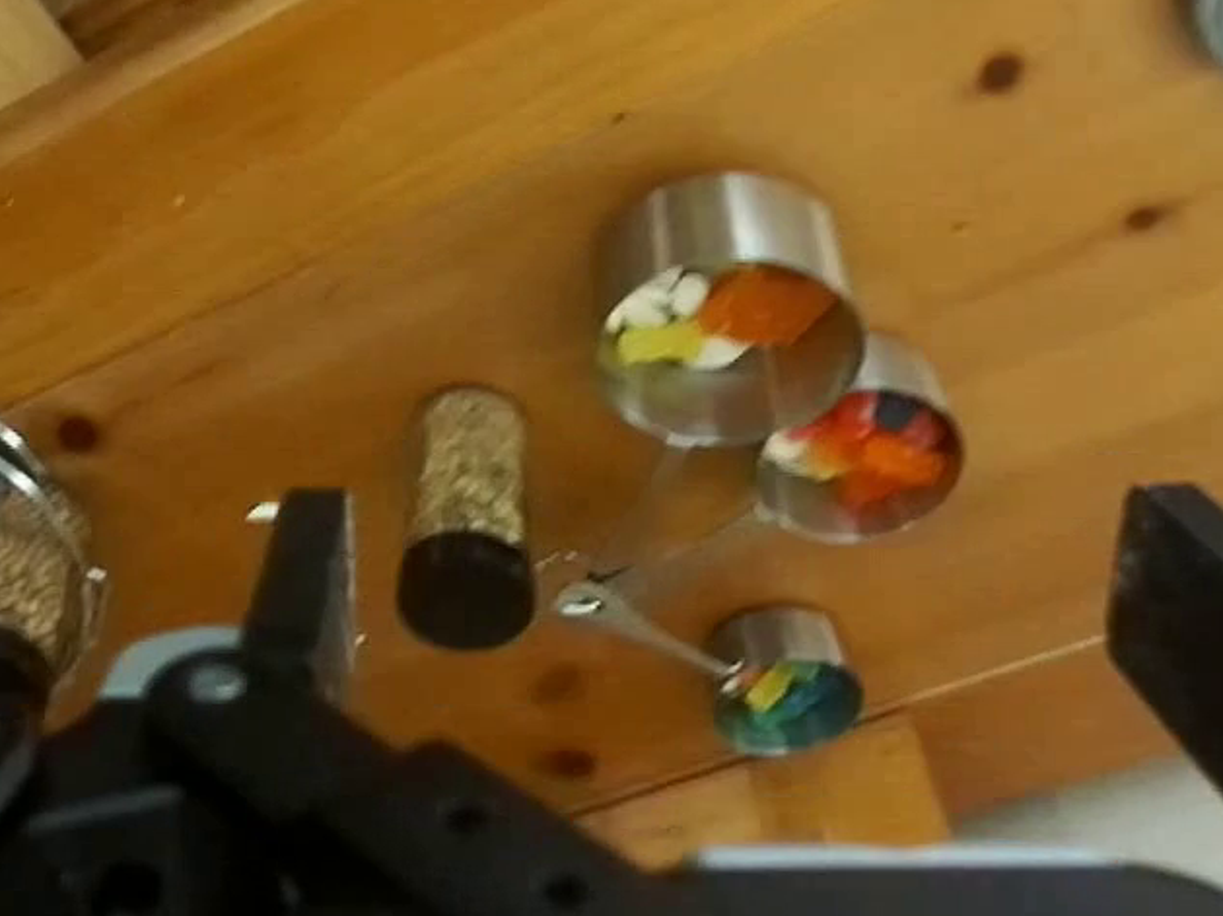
1. I'm curious how wide the spice bottle at pixel 469,566 is.
[A] 22 mm
[B] 37 mm
[B]
2. What's the depth of the spice bottle at pixel 469,566 in this frame?
[A] 437 mm
[B] 733 mm
[C] 1228 mm
[A]
